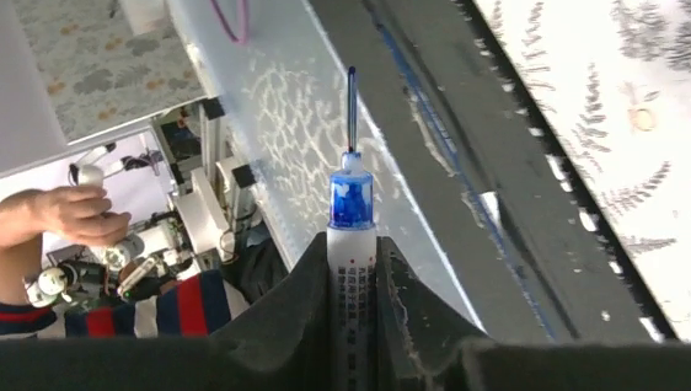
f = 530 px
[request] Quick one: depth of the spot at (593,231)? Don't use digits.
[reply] two hundred ten millimetres
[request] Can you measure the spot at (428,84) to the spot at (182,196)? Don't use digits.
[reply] seven hundred eighty-five millimetres
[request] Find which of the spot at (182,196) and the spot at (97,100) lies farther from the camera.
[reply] the spot at (97,100)
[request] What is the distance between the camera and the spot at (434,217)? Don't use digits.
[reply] three hundred fourteen millimetres
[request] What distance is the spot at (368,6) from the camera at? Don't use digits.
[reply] two hundred ninety-one millimetres
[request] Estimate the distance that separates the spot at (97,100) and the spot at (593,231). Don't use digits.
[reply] two thousand one hundred ninety-nine millimetres
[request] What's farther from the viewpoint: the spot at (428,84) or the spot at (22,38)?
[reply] the spot at (22,38)
